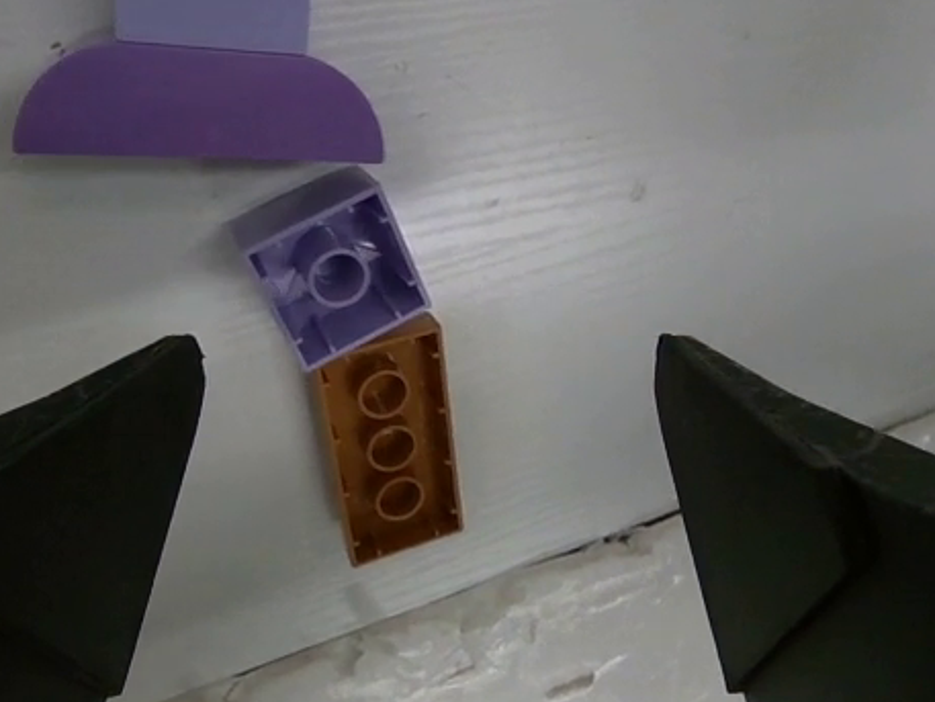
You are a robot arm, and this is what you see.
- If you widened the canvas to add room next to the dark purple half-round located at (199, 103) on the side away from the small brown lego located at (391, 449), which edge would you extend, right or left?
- left
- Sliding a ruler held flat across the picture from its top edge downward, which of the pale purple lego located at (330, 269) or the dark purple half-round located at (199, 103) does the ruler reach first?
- the dark purple half-round
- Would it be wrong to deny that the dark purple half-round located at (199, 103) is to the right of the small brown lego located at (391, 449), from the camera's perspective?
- no
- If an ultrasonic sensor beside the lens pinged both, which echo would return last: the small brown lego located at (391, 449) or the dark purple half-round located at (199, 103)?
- the small brown lego
